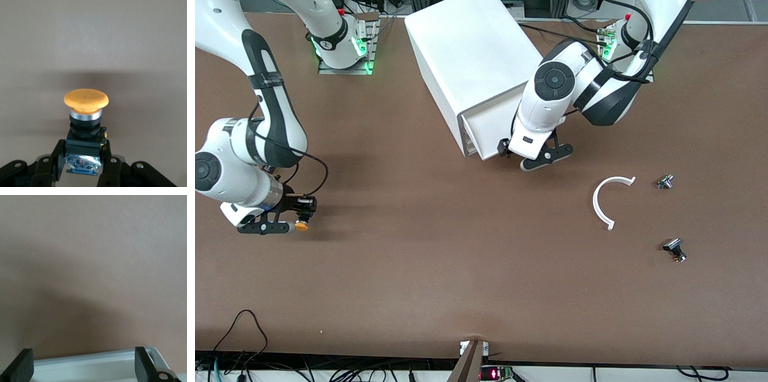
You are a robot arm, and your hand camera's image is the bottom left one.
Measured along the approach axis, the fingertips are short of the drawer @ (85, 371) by 6.8 in.
